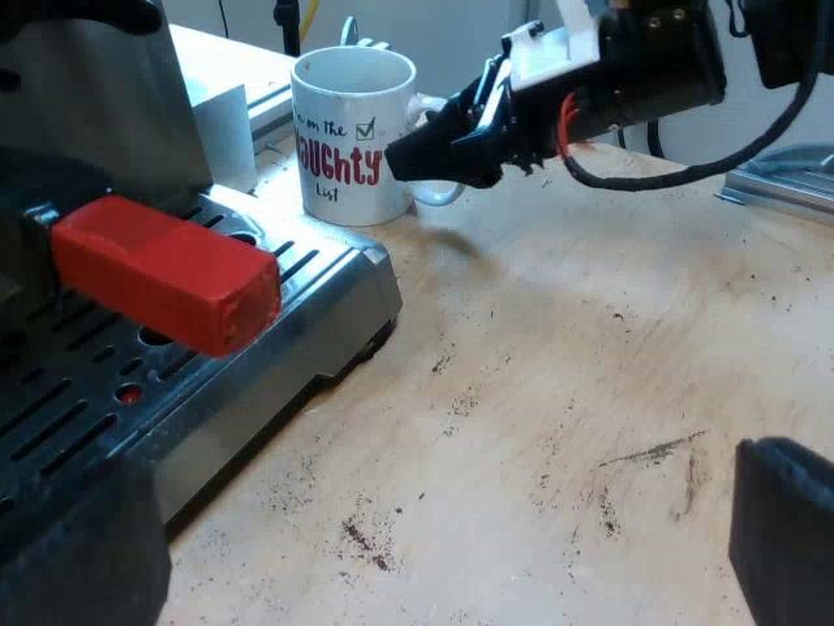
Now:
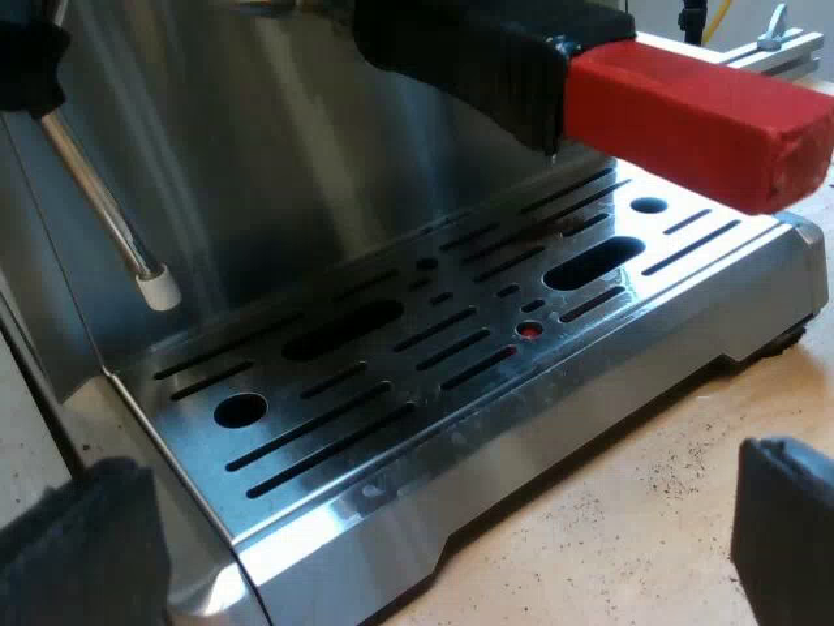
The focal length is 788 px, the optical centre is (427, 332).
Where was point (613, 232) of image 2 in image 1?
hidden
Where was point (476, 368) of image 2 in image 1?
[76, 446]
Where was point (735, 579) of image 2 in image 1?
[345, 573]
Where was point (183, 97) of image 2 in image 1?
out of view
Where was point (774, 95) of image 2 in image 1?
[219, 258]
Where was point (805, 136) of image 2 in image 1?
[242, 296]
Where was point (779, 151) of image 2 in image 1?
[222, 313]
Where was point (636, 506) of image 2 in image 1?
[259, 530]
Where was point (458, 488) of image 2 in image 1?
hidden
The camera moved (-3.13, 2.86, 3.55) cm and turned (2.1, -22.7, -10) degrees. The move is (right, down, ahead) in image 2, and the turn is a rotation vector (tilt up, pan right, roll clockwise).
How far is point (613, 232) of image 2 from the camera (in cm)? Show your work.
In image 1: hidden, so can't triangulate
Depth by eye ~ 36.2 cm
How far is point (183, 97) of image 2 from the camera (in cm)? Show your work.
In image 1: out of view, so can't triangulate
Depth by eye ~ 28.2 cm
